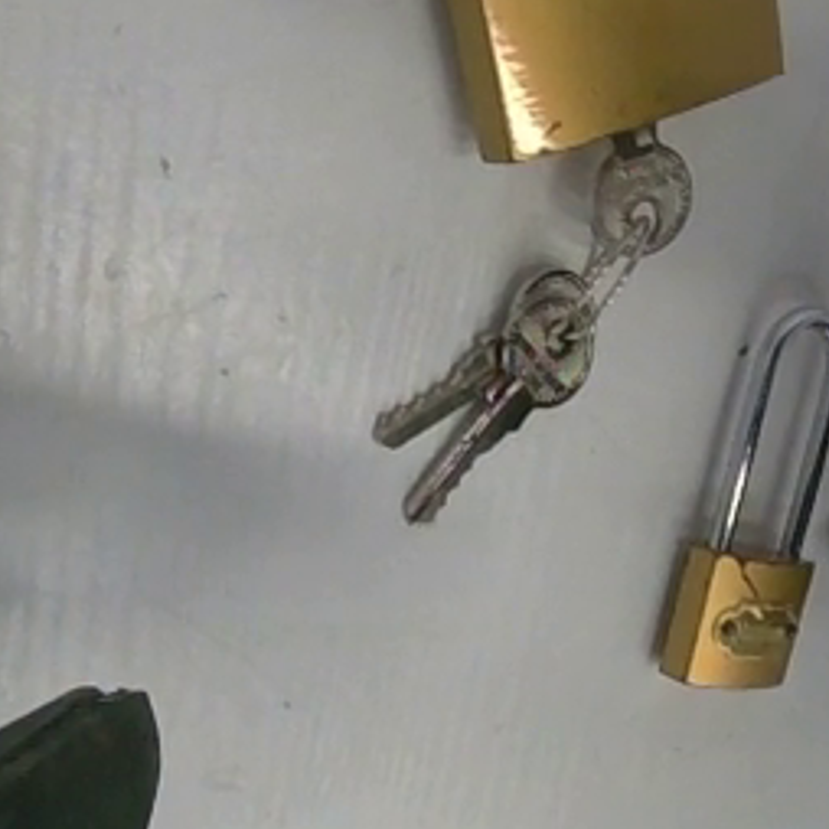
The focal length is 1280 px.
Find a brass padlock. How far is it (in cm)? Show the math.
Location: (732, 625)
Edges: (718, 687), (807, 309)
Apparent size = √((807 - 718)² + (687 - 309)²) = 388 px
Actual size ≈ 7.3 cm
Distance from the camera = focal length · actual size / apparent size = 1280 · 7.3 / 388 = 24.1 cm
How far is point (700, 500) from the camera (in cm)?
24.3
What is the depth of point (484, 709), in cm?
22.4
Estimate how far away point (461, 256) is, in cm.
19.5
